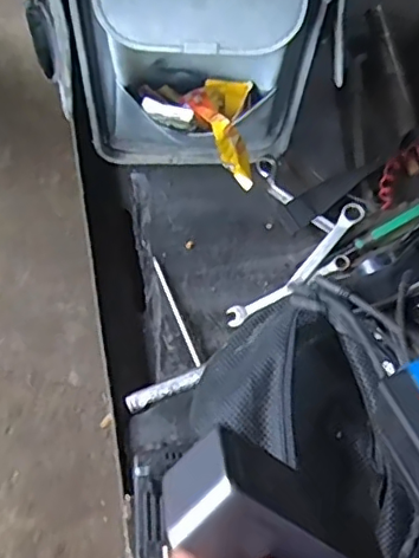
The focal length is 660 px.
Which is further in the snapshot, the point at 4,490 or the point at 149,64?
the point at 4,490

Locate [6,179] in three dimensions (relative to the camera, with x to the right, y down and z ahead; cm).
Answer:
(-44.5, -22.1, 148.2)

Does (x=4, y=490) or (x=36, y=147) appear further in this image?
(x=36, y=147)

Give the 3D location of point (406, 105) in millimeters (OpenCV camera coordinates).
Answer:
(216, -190, 705)

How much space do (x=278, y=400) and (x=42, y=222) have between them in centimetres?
100.5

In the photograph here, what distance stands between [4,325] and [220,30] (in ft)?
3.377

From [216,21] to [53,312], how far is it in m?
0.918

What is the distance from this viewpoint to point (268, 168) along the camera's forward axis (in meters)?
0.712

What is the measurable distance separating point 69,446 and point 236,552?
1.010 metres

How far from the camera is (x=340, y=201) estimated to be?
67.7cm

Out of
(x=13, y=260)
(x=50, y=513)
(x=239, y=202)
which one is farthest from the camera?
(x=13, y=260)

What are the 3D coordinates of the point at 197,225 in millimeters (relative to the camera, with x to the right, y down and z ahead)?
(-13, -56, 690)

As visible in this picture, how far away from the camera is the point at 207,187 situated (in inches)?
27.93

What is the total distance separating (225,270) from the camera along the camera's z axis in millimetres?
667

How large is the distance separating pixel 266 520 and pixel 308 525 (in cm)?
3.0

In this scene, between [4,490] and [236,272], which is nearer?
[236,272]

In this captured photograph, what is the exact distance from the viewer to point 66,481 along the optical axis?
1273 mm

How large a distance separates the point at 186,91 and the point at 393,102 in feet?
0.834

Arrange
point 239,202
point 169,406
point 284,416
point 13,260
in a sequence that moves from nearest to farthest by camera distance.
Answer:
1. point 284,416
2. point 169,406
3. point 239,202
4. point 13,260

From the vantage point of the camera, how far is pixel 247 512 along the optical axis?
330 millimetres

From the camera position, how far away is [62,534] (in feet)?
3.930

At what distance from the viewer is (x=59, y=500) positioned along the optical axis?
4.102 feet

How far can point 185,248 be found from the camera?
678mm
